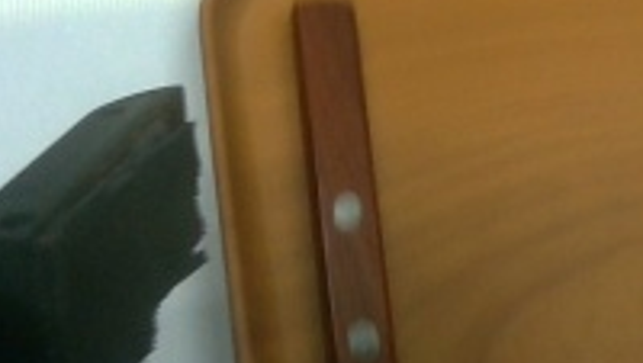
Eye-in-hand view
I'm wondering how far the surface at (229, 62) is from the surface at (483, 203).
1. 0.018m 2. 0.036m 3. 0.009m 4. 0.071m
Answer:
4
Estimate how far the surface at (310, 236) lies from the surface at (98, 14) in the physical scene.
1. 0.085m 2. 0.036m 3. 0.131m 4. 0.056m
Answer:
1
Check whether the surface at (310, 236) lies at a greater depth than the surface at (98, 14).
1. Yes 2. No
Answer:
2
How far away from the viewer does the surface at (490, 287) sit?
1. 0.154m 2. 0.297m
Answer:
1
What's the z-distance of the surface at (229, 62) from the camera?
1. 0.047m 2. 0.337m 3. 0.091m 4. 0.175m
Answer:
4
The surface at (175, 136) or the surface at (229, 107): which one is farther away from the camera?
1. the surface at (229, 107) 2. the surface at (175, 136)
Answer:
1
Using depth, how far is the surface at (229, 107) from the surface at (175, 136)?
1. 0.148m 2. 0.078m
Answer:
2
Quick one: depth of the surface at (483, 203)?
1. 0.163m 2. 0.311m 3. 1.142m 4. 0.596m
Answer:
1
